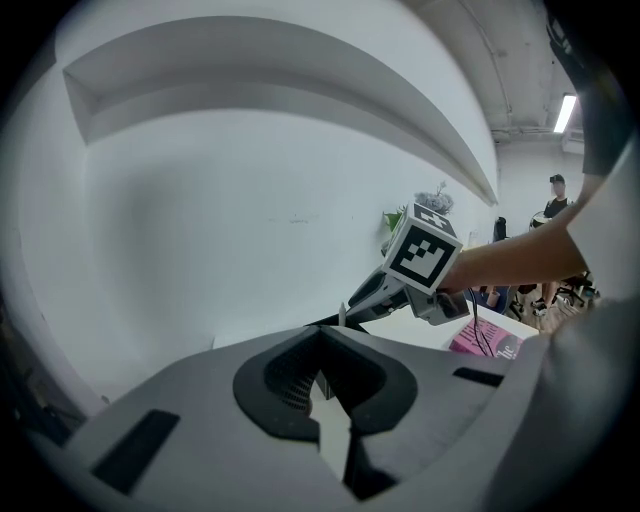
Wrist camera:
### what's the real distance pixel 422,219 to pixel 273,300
38.8 centimetres

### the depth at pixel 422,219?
13.0 centimetres

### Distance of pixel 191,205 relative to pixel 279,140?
25.1 centimetres

